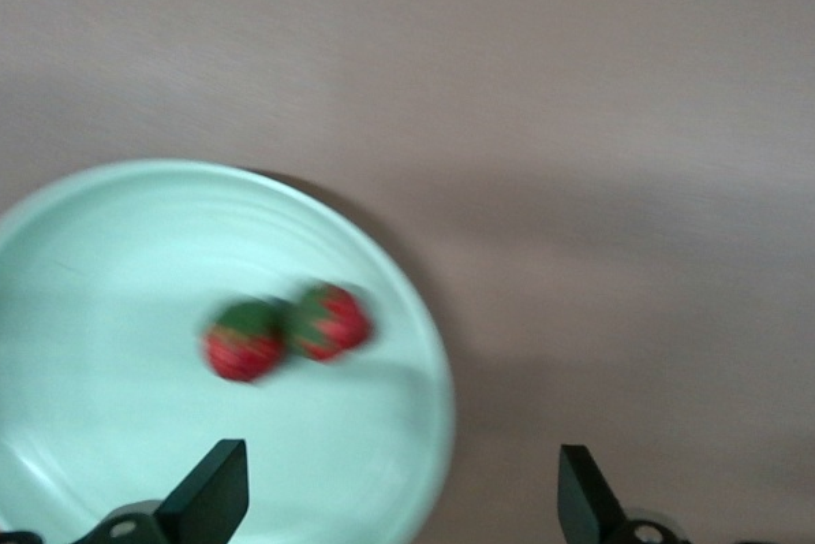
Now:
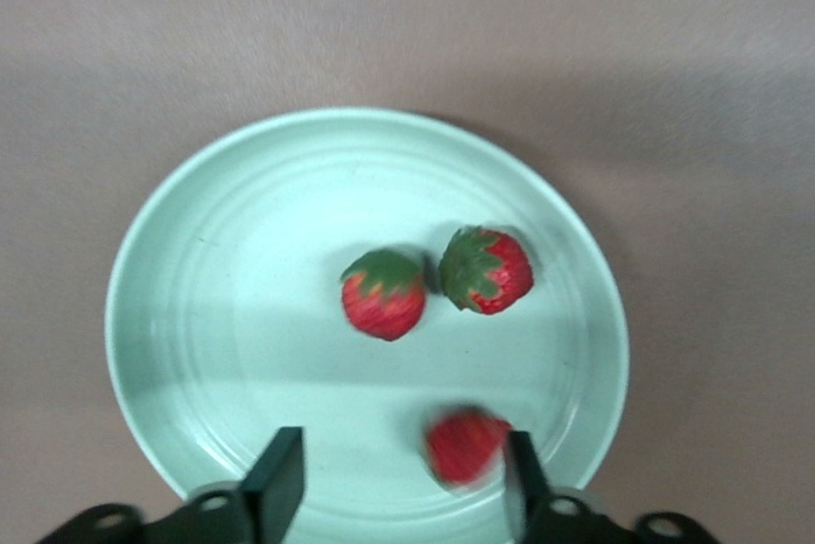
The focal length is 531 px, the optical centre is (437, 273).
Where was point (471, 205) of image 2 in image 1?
[323, 263]
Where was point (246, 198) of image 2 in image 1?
[112, 234]
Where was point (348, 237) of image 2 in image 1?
[209, 280]
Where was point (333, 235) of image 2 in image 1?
[195, 277]
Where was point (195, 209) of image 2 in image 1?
[60, 239]
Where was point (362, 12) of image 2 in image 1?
[240, 82]
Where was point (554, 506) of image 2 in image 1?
on the gripper
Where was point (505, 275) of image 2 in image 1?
[340, 329]
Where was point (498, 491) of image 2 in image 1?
[336, 539]
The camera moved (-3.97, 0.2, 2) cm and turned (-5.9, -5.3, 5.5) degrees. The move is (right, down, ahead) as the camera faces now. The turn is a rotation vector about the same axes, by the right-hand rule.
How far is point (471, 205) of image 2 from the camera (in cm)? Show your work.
Match in image 1: (323, 263)
Lens distortion: small
With the camera's turn undone = (323, 263) rotated by (5.9, 5.3, -5.5) degrees = (370, 217)
Shift in x = 370 - 471 = -101 px
Pixels from centre = 370 - 437 = -67 px
Depth = (focal length · move right - pixels from centre · move ahead) / shift = (531 · (-3.97) - (-67) · 2) / (-101) = (-2108.07 - (-134)) / (-101) = -1974.07 / (-101) = 19.5 cm
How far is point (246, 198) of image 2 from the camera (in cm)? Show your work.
Match in image 1: (112, 234)
Lens distortion: small
With the camera's turn undone = (112, 234) rotated by (5.9, 5.3, -5.5) degrees = (169, 210)
Shift in x = 169 - 246 = -77 px
Pixels from centre = 169 - 437 = -268 px
Depth = (focal length · move right - pixels from centre · move ahead) / shift = (531 · (-3.97) - (-268) · 2) / (-77) = (-2108.07 - (-536)) / (-77) = -1572.07 / (-77) = 20.4 cm
